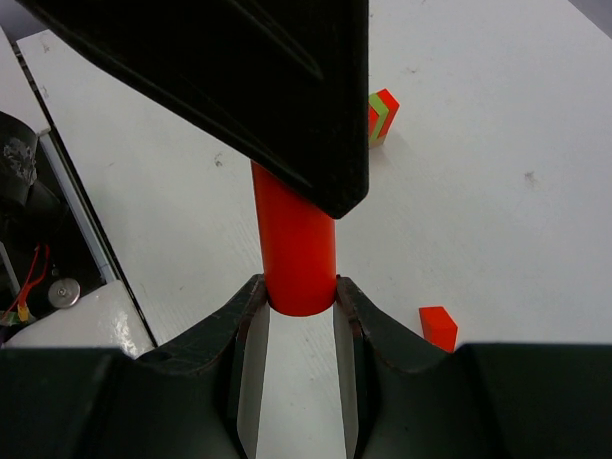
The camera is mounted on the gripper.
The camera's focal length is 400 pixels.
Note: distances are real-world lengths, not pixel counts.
A straight line from the spot at (407, 350) to the spot at (23, 199) would be 33.7 centimeters long.
The actual distance between the spot at (109, 105) and the spot at (576, 73) is close to 59.3 centimeters.
Looking through the camera, the spot at (407, 350) is about 7.6 centimeters away.
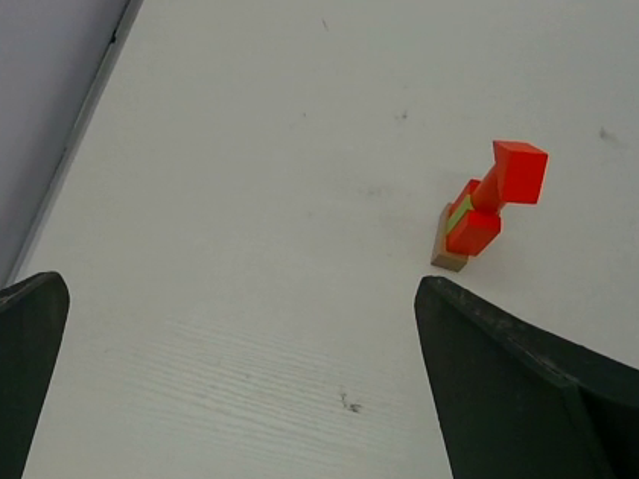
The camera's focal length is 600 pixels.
A straight line from the spot at (90, 303) to the spot at (515, 417) would be 43.4 centimeters long.
The actual distance between the spot at (399, 266) and the spot at (414, 415) is close to 12.0 centimeters.
Looking through the camera, the spot at (569, 461) is about 8.1 centimeters away.
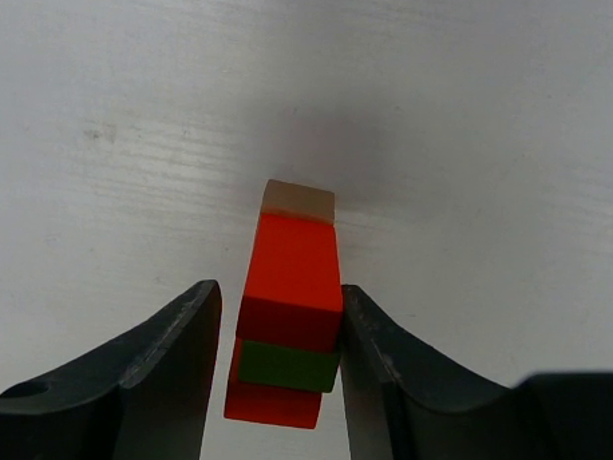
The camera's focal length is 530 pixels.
A straight line from the spot at (375, 325) to the spot at (216, 130) would be 10.1 centimeters long.
The actual distance between the spot at (240, 11) and the spot at (541, 257) is close to 14.0 centimeters.
Looking through the camera, the spot at (541, 257) is about 19.9 centimeters away.
